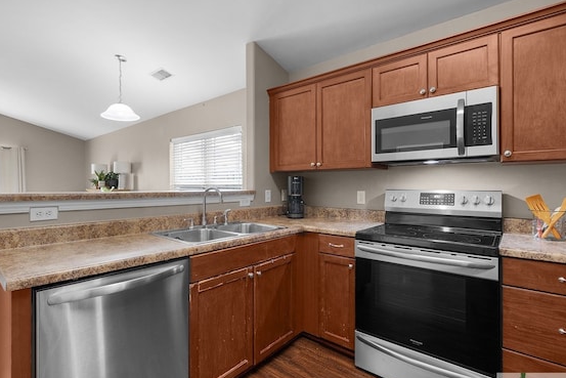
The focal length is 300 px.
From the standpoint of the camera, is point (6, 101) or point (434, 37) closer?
point (434, 37)

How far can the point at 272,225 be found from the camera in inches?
91.2

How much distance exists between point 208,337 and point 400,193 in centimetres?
175

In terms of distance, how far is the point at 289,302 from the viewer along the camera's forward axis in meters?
2.18

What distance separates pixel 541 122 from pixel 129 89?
183 inches

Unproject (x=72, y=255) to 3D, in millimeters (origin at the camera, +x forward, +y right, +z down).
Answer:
(1293, -942, 298)

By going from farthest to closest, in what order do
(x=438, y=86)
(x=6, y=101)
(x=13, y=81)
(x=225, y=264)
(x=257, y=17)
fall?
(x=6, y=101)
(x=13, y=81)
(x=257, y=17)
(x=438, y=86)
(x=225, y=264)

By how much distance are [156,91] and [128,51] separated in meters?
1.15

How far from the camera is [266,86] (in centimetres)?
292

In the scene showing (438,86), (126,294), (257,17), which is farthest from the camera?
(257,17)

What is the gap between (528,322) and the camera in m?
1.43

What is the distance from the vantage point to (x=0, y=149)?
21.7ft

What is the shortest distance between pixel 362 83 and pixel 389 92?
23 cm

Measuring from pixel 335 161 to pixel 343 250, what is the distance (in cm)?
78

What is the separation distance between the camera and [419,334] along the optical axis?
172cm

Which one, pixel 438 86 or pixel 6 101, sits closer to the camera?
pixel 438 86

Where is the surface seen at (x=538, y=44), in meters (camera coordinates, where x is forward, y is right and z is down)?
(1.72, 1.42, -0.80)

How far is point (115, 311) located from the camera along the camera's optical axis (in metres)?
1.19

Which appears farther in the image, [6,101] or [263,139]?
[6,101]

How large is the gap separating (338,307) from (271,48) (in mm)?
2350

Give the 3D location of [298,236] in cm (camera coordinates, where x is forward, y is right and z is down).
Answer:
(225, 11, 36)

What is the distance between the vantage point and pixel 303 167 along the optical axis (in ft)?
8.81

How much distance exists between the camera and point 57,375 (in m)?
1.05
